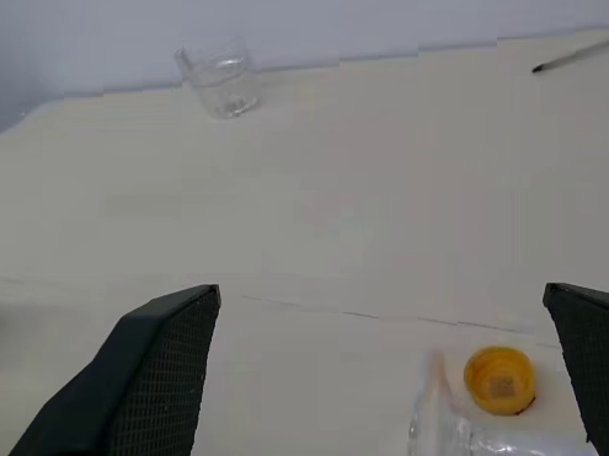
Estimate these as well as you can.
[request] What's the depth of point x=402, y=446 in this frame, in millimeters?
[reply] 216 millimeters.
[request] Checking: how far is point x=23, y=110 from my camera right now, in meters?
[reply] 0.843 meters.
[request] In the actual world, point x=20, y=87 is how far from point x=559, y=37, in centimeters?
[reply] 78.9 centimeters.
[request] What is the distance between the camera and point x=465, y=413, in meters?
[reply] 0.219 meters.
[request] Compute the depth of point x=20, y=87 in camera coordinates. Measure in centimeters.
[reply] 81.7 centimeters.
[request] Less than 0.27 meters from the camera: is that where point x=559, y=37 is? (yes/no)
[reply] No.
